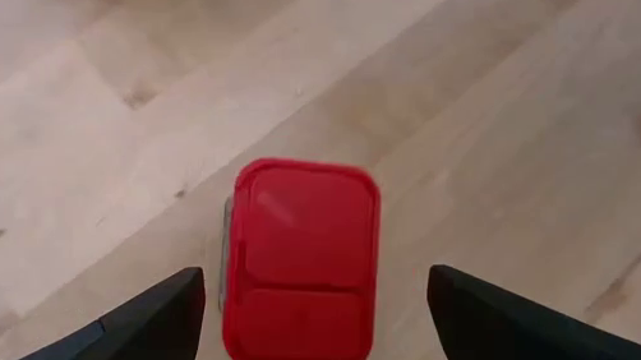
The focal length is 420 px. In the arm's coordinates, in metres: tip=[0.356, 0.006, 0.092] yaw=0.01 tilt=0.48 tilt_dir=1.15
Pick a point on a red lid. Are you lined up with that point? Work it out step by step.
Red lid: pixel (300, 263)
Where the gripper would land: (295, 283)
Gap right in the picture ≈ 0.001 m
Gap up in the picture ≈ 0.006 m
Picture right, in the arm's axes = (cos(yaw), sin(yaw)) = (cos(0.01), sin(0.01)) = (1.000, 0.010)
Picture up, in the arm's axes = (-sin(yaw), cos(yaw)) = (-0.010, 1.000)
Move = gap right · picture right + gap up · picture up = 0.001 · (1.000, 0.010) + 0.006 · (-0.010, 1.000) = (0.001, 0.006) m
Goal = tip + move = (0.356, 0.006) + (0.001, 0.006) = (0.357, 0.012) m
Length of the move = √(0.001² + 0.006²) = 0.006 m
Lined up (within 0.02 m)? 0.006 < 0.02, so yes
